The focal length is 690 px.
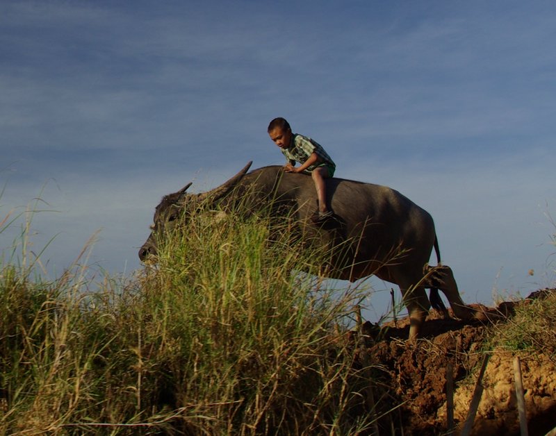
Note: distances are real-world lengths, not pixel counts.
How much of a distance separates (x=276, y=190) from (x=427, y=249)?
2.12 meters

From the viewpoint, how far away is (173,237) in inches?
225

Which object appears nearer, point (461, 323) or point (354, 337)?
point (354, 337)

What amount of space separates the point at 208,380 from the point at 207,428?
307 millimetres

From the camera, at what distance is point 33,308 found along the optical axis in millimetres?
4590

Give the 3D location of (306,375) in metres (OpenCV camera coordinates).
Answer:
(0.19, 1.04, 4.52)

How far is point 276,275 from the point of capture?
4852 millimetres

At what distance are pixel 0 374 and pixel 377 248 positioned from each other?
4.57m

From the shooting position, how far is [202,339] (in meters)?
4.41

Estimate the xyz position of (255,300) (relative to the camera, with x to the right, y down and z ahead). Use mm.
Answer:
(-146, 532, 4461)

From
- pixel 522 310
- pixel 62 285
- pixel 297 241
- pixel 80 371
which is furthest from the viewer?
pixel 522 310

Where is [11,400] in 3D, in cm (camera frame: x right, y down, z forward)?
(-158, 109, 409)

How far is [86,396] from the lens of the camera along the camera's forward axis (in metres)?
4.00

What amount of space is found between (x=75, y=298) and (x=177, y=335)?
2.54 feet

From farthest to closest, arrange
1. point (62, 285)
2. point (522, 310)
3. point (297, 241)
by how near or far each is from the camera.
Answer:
1. point (522, 310)
2. point (297, 241)
3. point (62, 285)

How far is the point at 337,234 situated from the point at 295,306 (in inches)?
112

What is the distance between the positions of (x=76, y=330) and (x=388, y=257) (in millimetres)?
4296

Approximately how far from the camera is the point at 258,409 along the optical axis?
13.7 feet

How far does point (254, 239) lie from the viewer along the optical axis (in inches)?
200

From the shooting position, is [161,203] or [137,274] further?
[161,203]

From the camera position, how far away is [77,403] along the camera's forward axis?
3.96 m

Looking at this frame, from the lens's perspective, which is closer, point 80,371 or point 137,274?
point 80,371

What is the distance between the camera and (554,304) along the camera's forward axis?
6703mm
